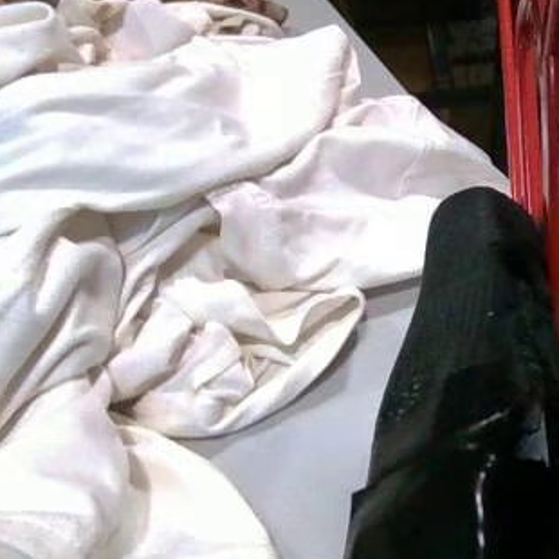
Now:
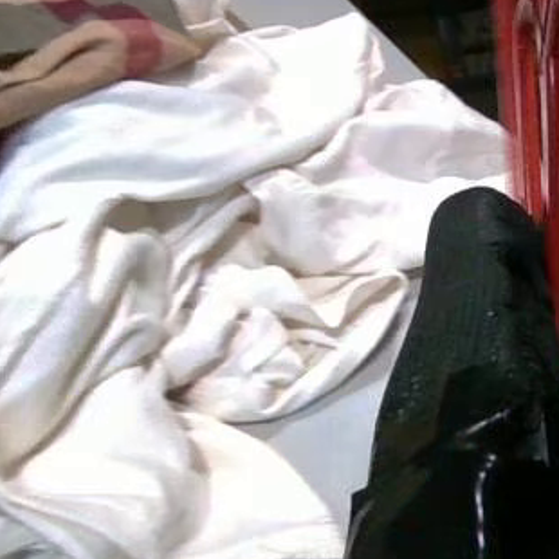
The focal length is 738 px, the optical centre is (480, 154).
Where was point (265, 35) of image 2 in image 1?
[242, 42]
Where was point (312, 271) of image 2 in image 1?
[271, 286]
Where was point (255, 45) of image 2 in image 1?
[226, 53]
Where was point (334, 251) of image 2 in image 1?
[295, 267]
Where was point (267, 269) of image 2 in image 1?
[225, 283]
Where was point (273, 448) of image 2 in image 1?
[216, 466]
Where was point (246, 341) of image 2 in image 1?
[197, 355]
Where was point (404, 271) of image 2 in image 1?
[362, 290]
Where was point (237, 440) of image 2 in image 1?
[180, 457]
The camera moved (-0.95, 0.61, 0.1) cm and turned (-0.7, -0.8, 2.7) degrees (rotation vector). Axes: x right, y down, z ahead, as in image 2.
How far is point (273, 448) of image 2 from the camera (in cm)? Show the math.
Same point in image 1: (216, 466)
Lens distortion: small
With the camera's turn undone = (216, 466) rotated by (0.7, 0.8, -2.7) degrees = (243, 466)
Shift in x = 243 - 273 = -30 px
Pixels from centre = 243 - 480 = -237 px
Depth = (focal length * move right - pixels from centre * move ahead) / shift = (738 * (-0.95) - (-237) * 0.1) / (-30) = (-701.1 - (-23.7)) / (-30) = -677.4 / (-30) = 22.6 cm
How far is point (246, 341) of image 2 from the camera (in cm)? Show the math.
Same point in image 1: (197, 355)
Lens distortion: small
With the camera's turn undone = (197, 355) rotated by (0.7, 0.8, -2.7) degrees = (219, 357)
Shift in x = 219 - 246 = -27 px
Pixels from centre = 219 - 480 = -261 px
Depth = (focal length * move right - pixels from centre * move ahead) / shift = (738 * (-0.95) - (-261) * 0.1) / (-27) = (-701.1 - (-26.1)) / (-27) = -675 / (-27) = 25.0 cm
